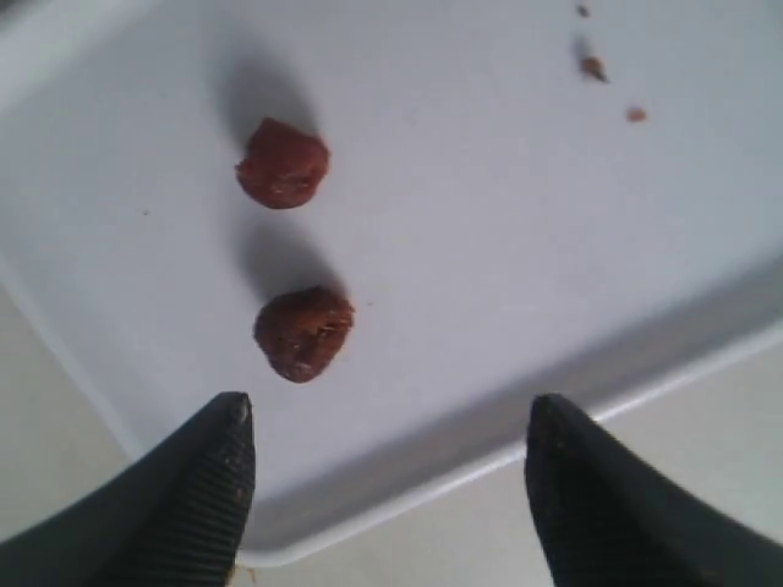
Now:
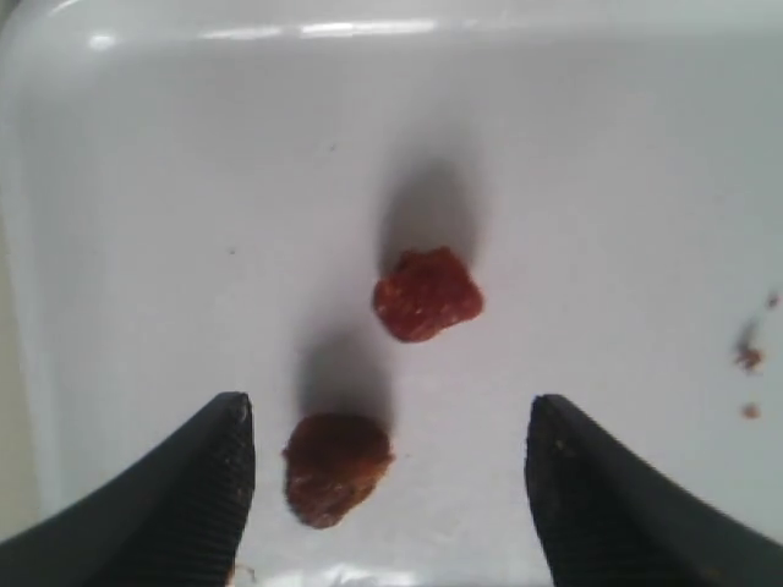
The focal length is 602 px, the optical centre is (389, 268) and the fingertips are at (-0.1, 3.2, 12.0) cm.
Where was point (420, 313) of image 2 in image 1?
[280, 179]
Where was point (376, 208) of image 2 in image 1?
[219, 122]
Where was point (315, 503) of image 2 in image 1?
[294, 361]
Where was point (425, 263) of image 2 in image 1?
[265, 139]
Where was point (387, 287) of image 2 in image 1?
[244, 173]
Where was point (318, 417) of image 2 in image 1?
[273, 303]
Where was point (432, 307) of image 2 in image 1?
[289, 171]
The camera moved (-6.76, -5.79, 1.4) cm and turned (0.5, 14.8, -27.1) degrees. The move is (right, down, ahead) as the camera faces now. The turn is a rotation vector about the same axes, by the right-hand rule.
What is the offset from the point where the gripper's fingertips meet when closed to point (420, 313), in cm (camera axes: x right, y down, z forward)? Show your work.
In image 1: (280, 179)
Lens distortion: small
Without the rotation = (280, 179) rotated by (-0.5, -14.8, 27.1) degrees = (172, 97)
Disparity in x = 172 - 420 = -248 px
Pixels from centre = 172 - 389 = -217 px
Depth = (focal length * move right - pixels from centre * move ahead) / disparity = (602 * (-6.76) - (-217) * 1.4) / (-248) = (-4069.52 - (-303.8)) / (-248) = -3765.72 / (-248) = 15.2 cm
Right of the camera = (x - centre x) * depth / focal length = (420 - 389) * 15.2 / 602 = 0.8 cm
Down from the camera = (y - centre y) * depth / focal length = (313 - 268) * 15.2 / 602 = 1.1 cm
Offset = (right, down, depth) - fingertips = (0.8, 1.1, 15.2) - (-0.1, 3.2, 12.0) = (0.9, -2.1, 3.2) cm
Is that point where the fingertips would close? no
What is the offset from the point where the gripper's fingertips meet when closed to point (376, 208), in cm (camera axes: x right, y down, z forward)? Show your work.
In image 1: (219, 122)
Lens distortion: small
Without the rotation = (219, 122) rotated by (-0.5, -14.8, 27.1) degrees = (138, 8)
Disparity in x = 138 - 376 = -238 px
Pixels from centre = 138 - 389 = -251 px
Depth = (focal length * move right - pixels from centre * move ahead) / disparity = (602 * (-6.76) - (-251) * 1.4) / (-238) = (-4069.52 - (-351.4)) / (-238) = -3718.12 / (-238) = 15.6 cm
Right of the camera = (x - centre x) * depth / focal length = (376 - 389) * 15.6 / 602 = -0.3 cm
Down from the camera = (y - centre y) * depth / focal length = (208 - 268) * 15.6 / 602 = -1.6 cm
Offset = (right, down, depth) - fingertips = (-0.3, -1.6, 15.6) - (-0.1, 3.2, 12.0) = (-0.2, -4.8, 3.6) cm
Is that point where the fingertips would close? no
